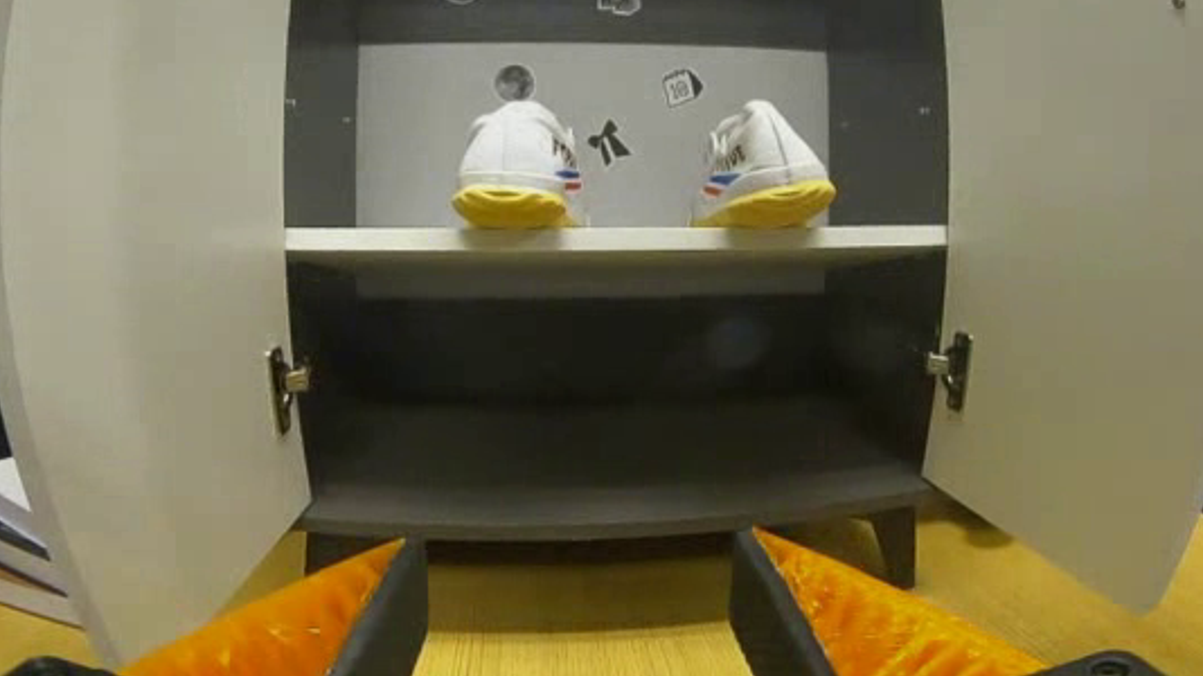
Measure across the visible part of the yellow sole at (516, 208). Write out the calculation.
Real span ≈ 6.6 cm
Edges: (453, 208), (566, 208)
Apparent span = 566 - 453 = 113 px
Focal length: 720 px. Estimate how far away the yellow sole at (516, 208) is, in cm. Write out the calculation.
Distance from the camera = focal length · real span / apparent span = 720 · 6.6 / 113 = 42.1 cm
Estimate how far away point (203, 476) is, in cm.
30.4
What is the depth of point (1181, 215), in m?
0.259
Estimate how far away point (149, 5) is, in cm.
26.2
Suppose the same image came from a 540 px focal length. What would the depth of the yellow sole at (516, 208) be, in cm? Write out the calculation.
Distance from the camera = focal length · real span / apparent span = 540 · 6.6 / 113 = 31.5 cm
